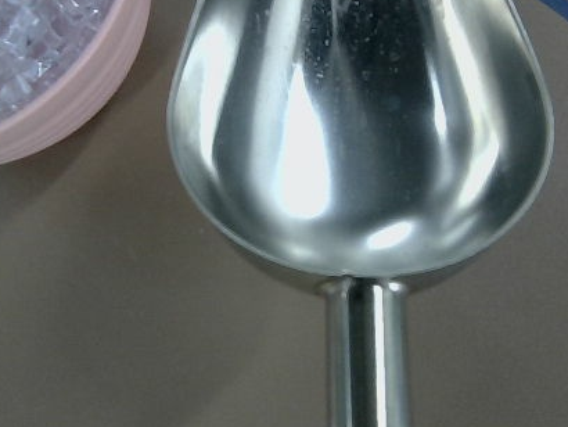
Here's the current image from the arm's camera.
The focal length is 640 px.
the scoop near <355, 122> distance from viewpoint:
0.194 metres
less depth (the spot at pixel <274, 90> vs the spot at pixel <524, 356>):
the spot at pixel <274, 90>
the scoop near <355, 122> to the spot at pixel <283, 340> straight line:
0.162 metres
